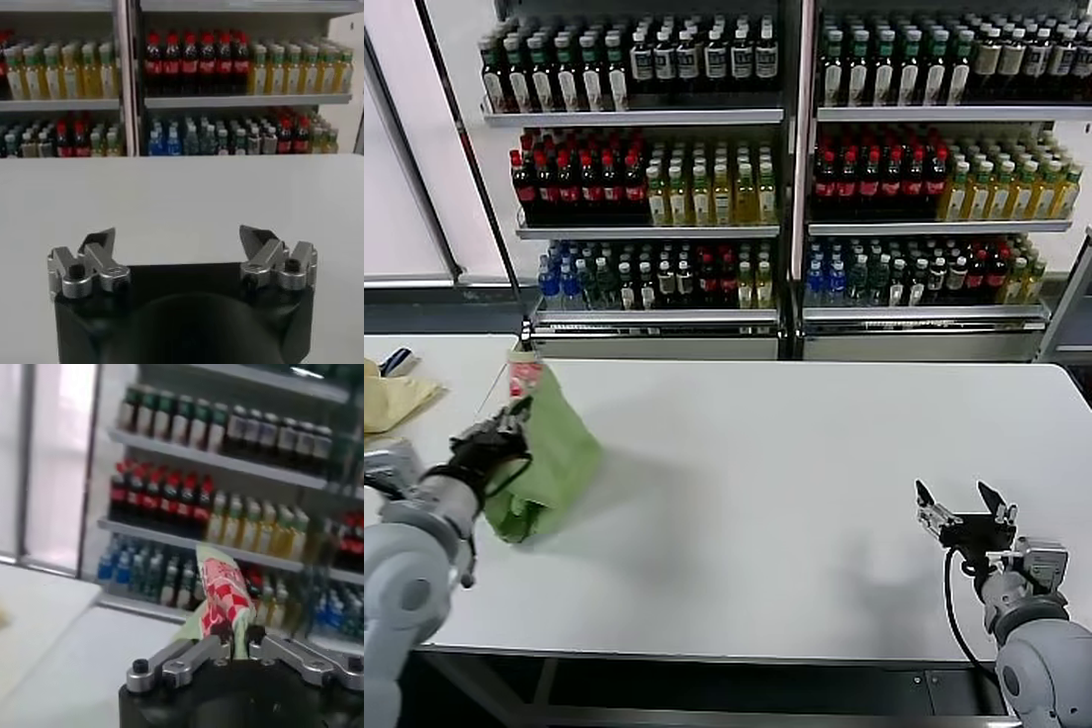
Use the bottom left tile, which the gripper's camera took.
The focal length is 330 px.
Operator: Verify: the surface at (x=263, y=397) has smaller depth from the camera than the surface at (x=3, y=507). Return a boolean.
Robot: true
Operator: what depth is the surface at (x=297, y=387) at
(Unit: metres)
Robot: ~1.23 m
Operator: The surface at (x=36, y=546) and the surface at (x=321, y=481): which one is nearer to the camera?
Robot: the surface at (x=321, y=481)
Operator: Work out how far the surface at (x=115, y=579) is from the camera's viewpoint. (Unit: metres)
Robot: ~1.48 m
Operator: How far away does the surface at (x=337, y=496) sit from the point where this was shot, in metres?
Robot: ~1.20 m
Operator: Between the surface at (x=115, y=579) and the surface at (x=3, y=507), how far is it, in metres?
Robot: ~1.15 m
